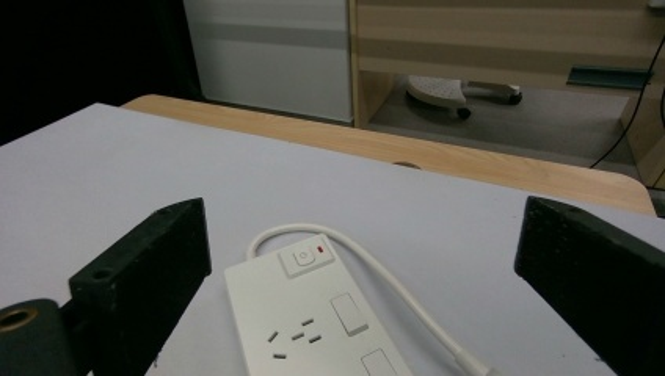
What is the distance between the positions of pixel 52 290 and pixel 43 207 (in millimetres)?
140

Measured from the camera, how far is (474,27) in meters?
1.232

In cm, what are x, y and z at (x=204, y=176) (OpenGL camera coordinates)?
(-14.9, 1.3, -39.9)

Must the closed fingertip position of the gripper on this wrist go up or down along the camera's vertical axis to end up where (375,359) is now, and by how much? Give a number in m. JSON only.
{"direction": "down", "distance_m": 0.094}

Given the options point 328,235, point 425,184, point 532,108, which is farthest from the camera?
point 532,108

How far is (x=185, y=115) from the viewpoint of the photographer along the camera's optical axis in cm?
57.3

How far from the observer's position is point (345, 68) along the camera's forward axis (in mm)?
1462

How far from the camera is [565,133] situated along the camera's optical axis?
1571mm

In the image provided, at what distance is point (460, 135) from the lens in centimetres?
161.2

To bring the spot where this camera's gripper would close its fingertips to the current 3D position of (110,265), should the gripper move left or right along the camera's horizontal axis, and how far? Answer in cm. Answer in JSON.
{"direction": "left", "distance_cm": 5.0}

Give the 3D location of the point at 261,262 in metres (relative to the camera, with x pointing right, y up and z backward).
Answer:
(-0.054, -0.057, -0.261)

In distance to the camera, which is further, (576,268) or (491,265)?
(491,265)

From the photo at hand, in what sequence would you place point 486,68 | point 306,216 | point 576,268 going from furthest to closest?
point 486,68 > point 306,216 > point 576,268

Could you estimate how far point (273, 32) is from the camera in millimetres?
1473

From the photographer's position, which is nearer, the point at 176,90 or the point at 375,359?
the point at 375,359

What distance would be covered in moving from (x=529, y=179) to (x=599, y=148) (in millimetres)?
1437

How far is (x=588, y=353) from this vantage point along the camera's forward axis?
217mm

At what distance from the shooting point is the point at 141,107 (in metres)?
0.611

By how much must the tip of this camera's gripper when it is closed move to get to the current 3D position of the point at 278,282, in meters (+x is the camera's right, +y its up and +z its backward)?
(-0.047, -0.062, -0.133)

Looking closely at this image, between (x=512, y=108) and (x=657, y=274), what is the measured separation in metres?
1.998

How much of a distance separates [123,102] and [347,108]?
2.937ft

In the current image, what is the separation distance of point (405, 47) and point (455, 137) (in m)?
0.496

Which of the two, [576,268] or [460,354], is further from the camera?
[460,354]

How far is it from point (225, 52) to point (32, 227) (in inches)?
57.05

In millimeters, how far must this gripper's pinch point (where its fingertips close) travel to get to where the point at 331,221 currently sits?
216

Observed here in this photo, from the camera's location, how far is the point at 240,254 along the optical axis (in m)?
0.300

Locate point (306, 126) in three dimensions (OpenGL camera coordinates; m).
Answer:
(-0.039, 0.094, -0.524)
